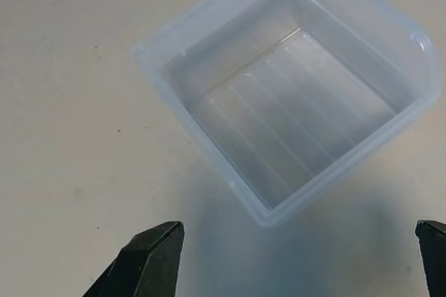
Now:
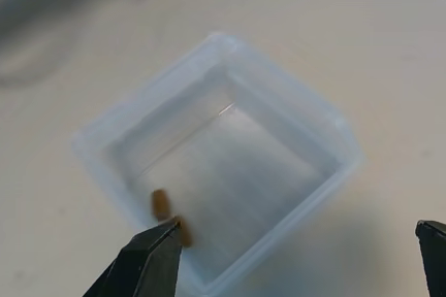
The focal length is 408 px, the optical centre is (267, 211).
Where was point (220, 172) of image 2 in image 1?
[283, 100]
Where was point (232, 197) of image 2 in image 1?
[295, 126]
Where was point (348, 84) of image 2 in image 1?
[432, 10]
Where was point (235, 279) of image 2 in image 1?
[293, 210]
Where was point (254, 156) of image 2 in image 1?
[320, 85]
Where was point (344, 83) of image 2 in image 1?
[427, 9]
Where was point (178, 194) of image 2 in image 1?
[238, 119]
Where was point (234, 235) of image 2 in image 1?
[295, 165]
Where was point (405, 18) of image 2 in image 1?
out of view
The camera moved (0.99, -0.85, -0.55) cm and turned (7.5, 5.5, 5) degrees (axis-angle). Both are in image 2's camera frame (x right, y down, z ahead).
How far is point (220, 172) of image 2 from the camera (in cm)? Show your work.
In image 1: (283, 100)
Lens distortion: small
Without the rotation = (283, 100) rotated by (-7.5, -5.5, -5) degrees = (237, 156)
Shift in x = 237 - 220 = 17 px
Pixels from centre = 237 - 267 = -30 px
Depth = (focal length * move right - pixels from centre * move ahead) / shift = (408 * 0.99 - (-30) * (-0.55)) / 17 = (403.92 - 16.5) / 17 = 387.42 / 17 = 22.8 cm
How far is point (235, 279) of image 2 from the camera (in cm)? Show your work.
In image 1: (293, 210)
Lens distortion: small
Without the rotation = (293, 210) rotated by (-7.5, -5.5, -5) degrees = (256, 263)
Shift in x = 256 - 235 = 21 px
Pixels from centre = 256 - 267 = -11 px
Depth = (focal length * move right - pixels from centre * move ahead) / shift = (408 * 0.99 - (-11) * (-0.55)) / 21 = (403.92 - 6.05) / 21 = 397.87 / 21 = 18.9 cm
